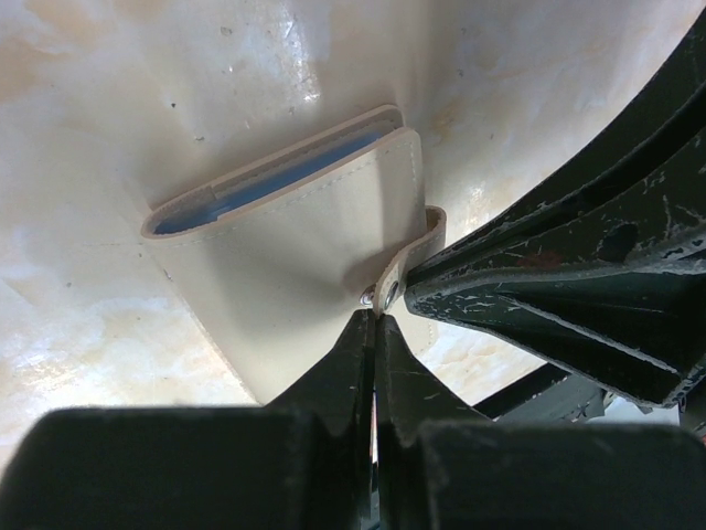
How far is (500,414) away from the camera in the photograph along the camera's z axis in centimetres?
33.9

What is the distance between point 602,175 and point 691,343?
0.146 ft

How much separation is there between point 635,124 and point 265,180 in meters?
0.089

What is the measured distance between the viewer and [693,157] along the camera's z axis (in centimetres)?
7.8

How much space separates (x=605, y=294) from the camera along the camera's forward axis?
116 mm

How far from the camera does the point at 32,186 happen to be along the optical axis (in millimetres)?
108

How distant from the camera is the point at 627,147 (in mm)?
98

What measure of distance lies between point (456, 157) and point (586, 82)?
0.058 metres

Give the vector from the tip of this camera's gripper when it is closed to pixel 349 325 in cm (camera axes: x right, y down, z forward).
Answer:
(-0.7, -0.3, -1.8)

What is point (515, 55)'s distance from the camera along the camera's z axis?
0.148 metres

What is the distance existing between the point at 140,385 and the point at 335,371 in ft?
0.309

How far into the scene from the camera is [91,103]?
0.103 meters

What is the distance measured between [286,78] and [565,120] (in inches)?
4.47

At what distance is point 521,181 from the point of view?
0.615 feet

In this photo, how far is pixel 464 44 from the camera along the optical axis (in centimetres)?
13.6

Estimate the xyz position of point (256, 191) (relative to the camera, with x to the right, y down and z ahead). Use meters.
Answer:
(-0.025, -0.019, 0.127)

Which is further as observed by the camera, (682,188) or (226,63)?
(226,63)

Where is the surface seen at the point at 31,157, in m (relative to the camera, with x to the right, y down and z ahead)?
(-0.069, -0.023, 0.104)

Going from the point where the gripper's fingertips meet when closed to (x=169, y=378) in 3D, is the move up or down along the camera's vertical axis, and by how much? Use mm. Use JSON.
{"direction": "down", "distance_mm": 19}

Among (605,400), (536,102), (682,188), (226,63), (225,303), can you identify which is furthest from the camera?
(605,400)

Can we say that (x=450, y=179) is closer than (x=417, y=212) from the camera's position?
No

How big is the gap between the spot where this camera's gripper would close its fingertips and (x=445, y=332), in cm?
9.1

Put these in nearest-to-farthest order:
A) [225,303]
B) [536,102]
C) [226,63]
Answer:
[226,63], [225,303], [536,102]

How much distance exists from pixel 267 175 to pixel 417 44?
0.055m

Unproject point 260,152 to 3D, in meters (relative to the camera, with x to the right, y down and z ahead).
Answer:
(-0.025, -0.030, 0.128)

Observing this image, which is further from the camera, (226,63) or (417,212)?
(417,212)

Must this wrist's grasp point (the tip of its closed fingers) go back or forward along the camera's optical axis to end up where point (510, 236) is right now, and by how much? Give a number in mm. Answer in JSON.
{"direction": "back", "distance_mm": 26}
